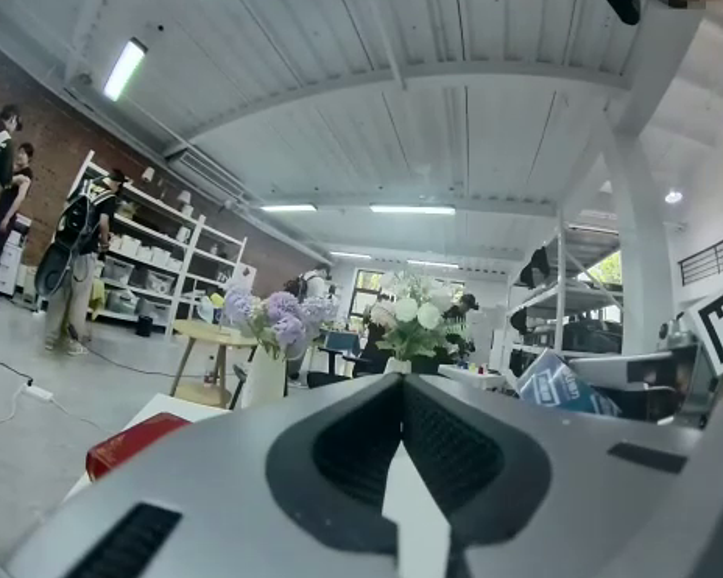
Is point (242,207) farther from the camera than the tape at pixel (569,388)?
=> yes
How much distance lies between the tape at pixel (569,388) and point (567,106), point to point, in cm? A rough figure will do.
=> 237 cm
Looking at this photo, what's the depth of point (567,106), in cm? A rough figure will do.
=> 112 cm
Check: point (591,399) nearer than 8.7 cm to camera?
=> no
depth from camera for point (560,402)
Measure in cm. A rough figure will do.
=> 13 cm
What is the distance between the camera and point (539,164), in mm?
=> 1868 mm
